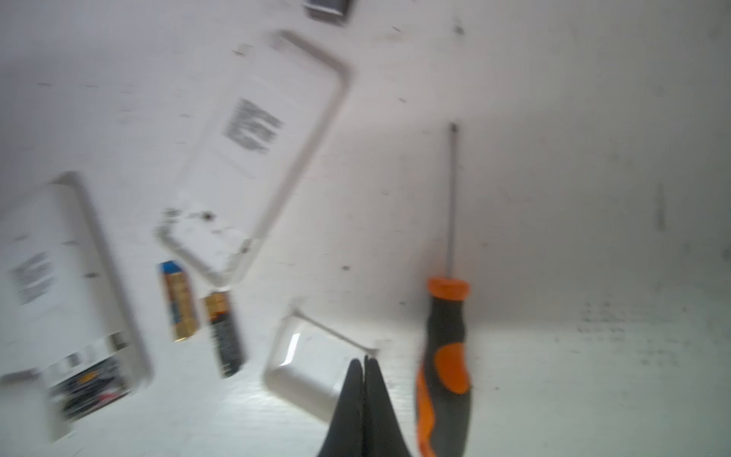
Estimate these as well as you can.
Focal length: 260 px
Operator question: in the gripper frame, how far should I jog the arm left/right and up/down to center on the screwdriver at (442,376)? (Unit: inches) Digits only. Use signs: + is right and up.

[1.5, -0.9]

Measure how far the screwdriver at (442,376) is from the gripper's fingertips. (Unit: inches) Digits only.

1.8

